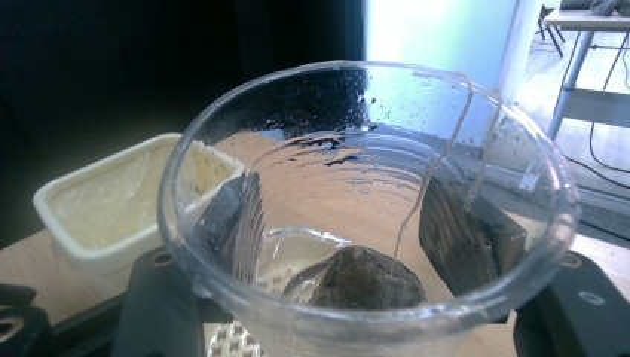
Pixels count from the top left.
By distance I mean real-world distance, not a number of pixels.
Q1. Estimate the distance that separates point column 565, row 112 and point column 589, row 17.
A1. 53 centimetres.

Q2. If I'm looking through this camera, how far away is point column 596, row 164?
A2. 165 centimetres.

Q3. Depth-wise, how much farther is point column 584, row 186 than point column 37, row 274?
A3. 111 centimetres.

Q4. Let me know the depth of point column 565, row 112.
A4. 155 centimetres.

